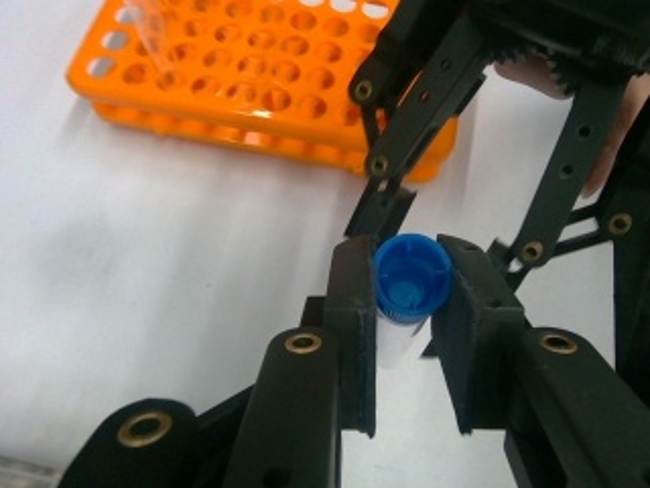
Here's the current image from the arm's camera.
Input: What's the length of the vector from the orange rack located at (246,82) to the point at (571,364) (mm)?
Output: About 259mm apart.
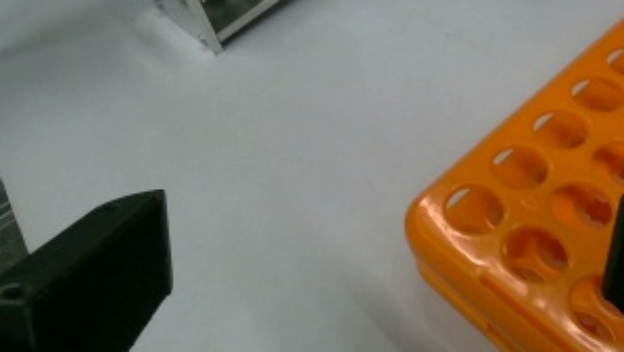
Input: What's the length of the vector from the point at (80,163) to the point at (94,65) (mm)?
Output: About 98mm apart.
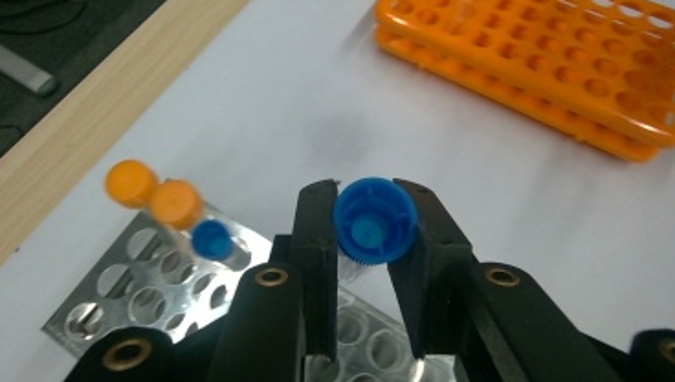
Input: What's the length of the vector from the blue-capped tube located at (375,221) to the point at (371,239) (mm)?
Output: About 4mm apart.
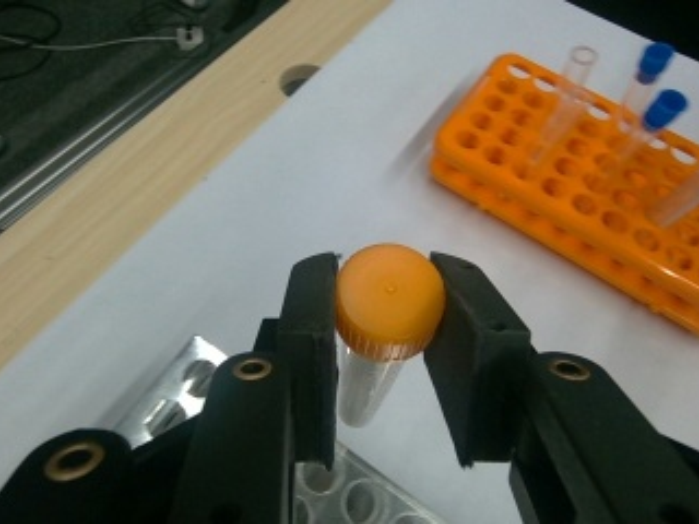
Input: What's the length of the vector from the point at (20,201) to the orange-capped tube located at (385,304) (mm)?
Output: About 1267mm apart.
